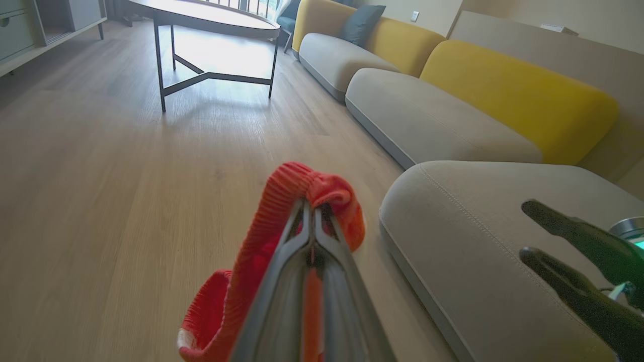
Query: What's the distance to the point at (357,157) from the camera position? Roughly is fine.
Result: 53 inches
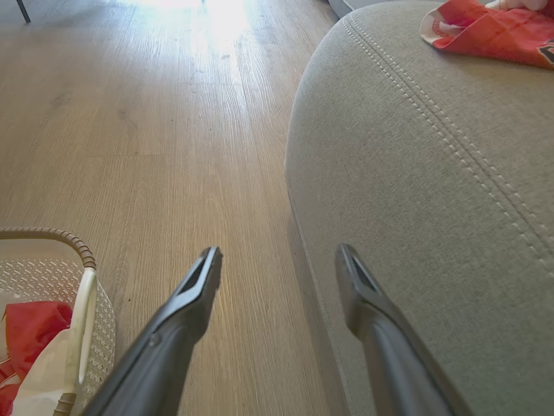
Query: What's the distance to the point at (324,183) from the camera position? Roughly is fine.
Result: 11 inches
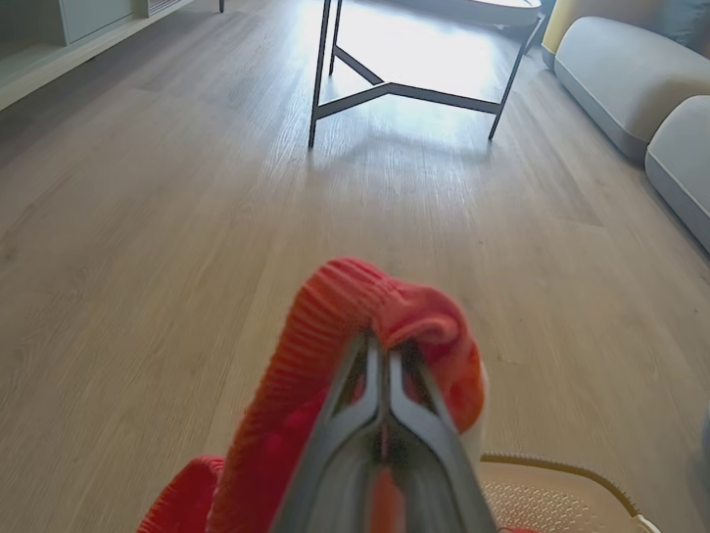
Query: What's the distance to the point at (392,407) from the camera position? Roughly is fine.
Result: 3 inches
